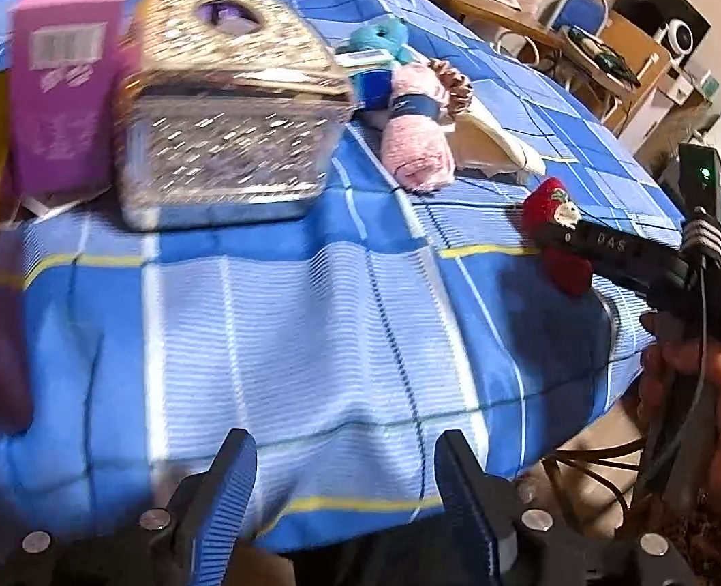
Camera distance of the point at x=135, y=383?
15.4 centimetres

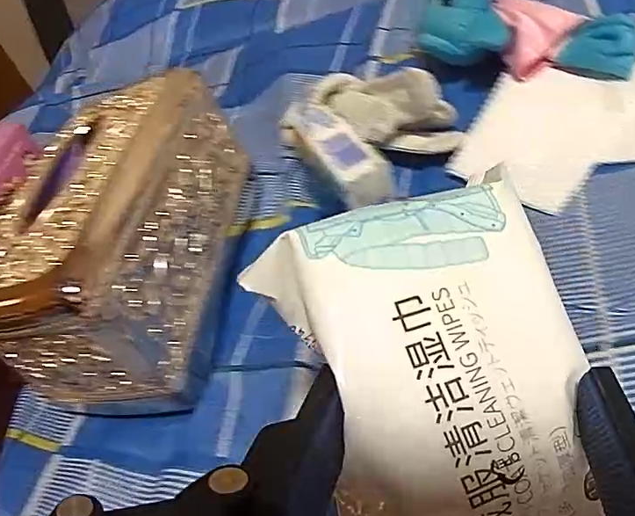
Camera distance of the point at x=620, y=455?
7.6 centimetres

